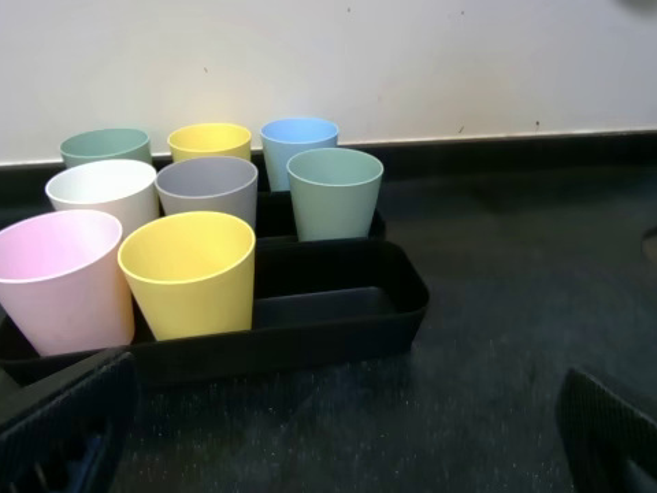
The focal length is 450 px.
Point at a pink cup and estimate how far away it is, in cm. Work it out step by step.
Location: (47, 262)
Edges: (43, 215), (61, 352)
Apparent size = √((61 − 43)² + (352 − 215)²) = 138 px
Actual size ≈ 8.4 cm
Distance from the camera = focal length × actual size ÷ apparent size = 450 × 8.4 ÷ 138 = 27.4 cm
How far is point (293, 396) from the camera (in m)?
0.274
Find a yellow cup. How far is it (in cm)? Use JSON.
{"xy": [186, 258], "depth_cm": 29.4}
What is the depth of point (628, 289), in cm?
36.4
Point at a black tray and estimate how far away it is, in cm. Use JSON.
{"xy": [341, 293], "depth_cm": 35.4}
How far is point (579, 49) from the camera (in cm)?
49.5
